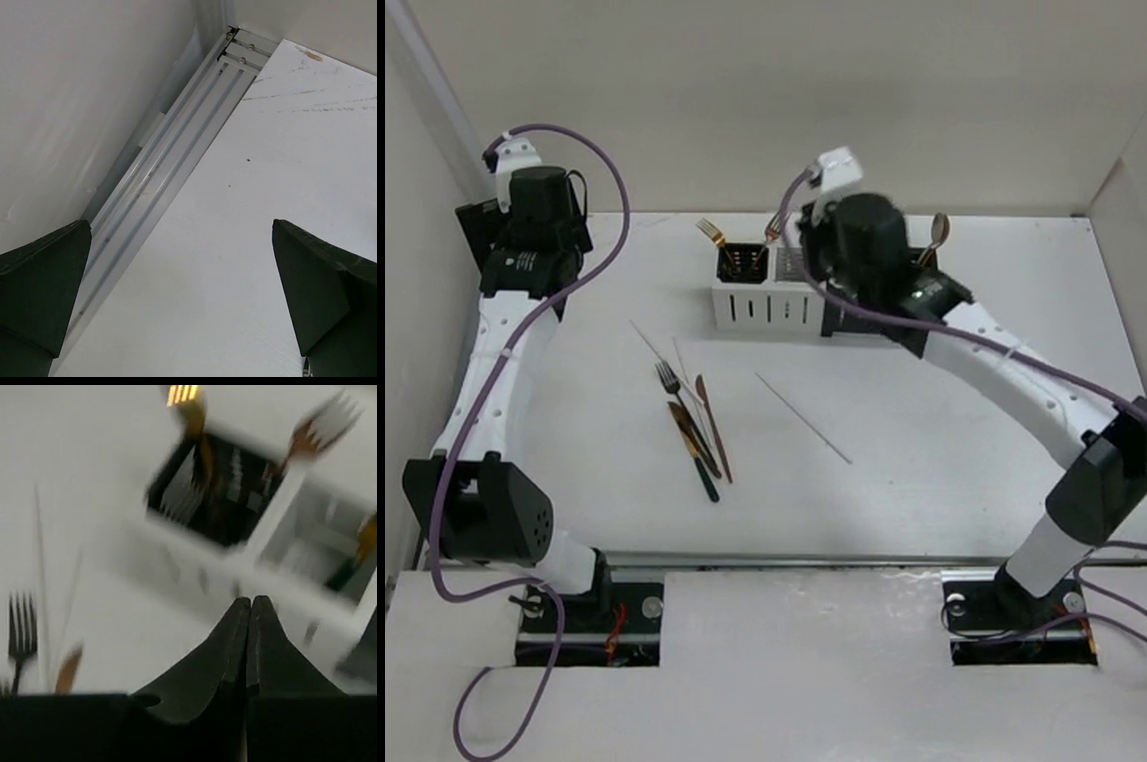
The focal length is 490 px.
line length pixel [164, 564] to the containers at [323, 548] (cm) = 13.9
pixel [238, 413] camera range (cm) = 51.9
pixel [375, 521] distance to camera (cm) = 32.2
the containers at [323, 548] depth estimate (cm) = 41.7
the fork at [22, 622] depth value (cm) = 47.5
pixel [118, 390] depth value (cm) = 55.2
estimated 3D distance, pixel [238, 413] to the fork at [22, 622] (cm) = 30.2
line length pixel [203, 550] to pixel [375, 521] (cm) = 12.1
